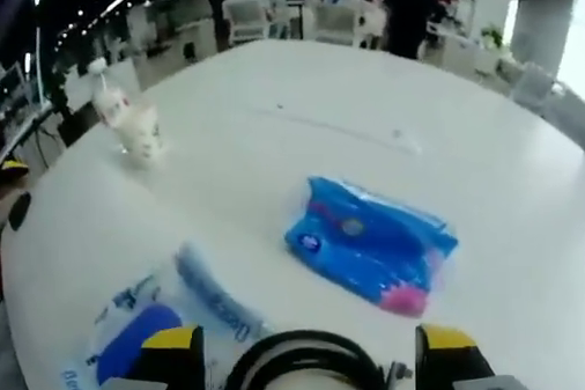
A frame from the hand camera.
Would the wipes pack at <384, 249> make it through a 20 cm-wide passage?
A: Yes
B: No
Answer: A
